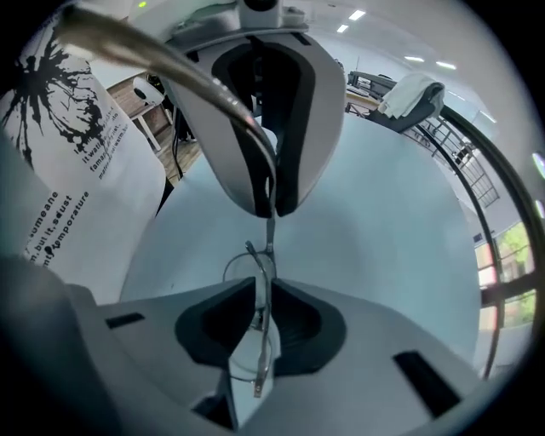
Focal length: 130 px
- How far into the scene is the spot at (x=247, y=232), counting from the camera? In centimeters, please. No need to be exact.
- 16 centimeters or so.
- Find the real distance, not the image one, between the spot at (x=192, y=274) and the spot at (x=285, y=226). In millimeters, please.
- They're about 129 millimeters apart.
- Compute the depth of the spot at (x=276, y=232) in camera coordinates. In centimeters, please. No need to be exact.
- It's about 16 centimeters away.
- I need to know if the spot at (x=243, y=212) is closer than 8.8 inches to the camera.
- Yes.
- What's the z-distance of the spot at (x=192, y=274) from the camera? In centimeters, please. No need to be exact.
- Its depth is about 13 centimeters.
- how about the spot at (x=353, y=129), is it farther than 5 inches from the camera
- Yes.
